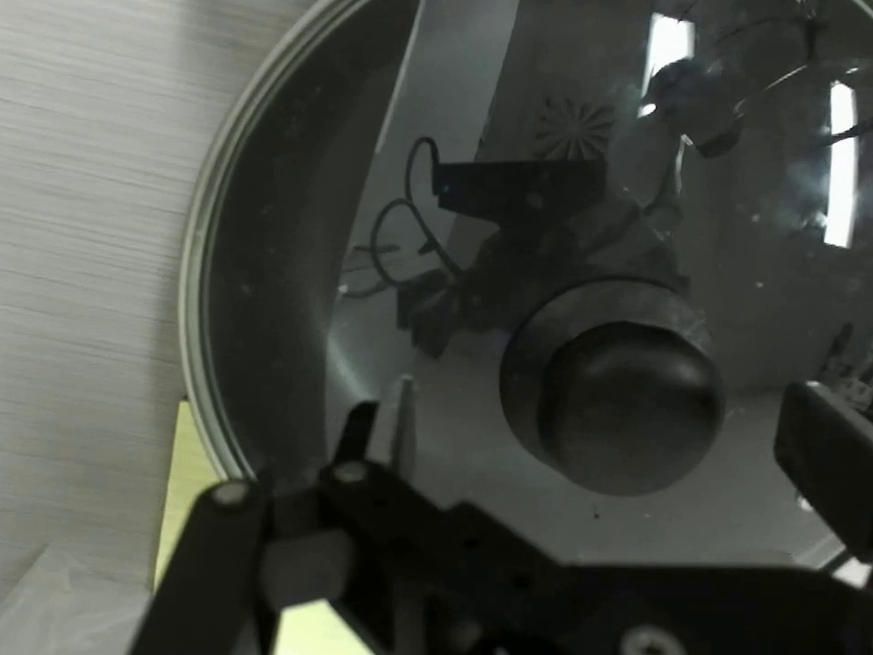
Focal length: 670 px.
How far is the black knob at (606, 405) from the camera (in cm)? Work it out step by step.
Physical size ≈ 4.5 cm
Edges: (541, 394), (718, 426)
Size in pixels = √((718 − 541)² + (426 − 394)²) = 180 px
Depth = focal length × physical size ÷ size in pixels = 670 × 4.5 ÷ 180 = 16.8 cm
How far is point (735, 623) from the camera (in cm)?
8.6
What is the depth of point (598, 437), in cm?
16.6
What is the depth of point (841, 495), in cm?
13.6
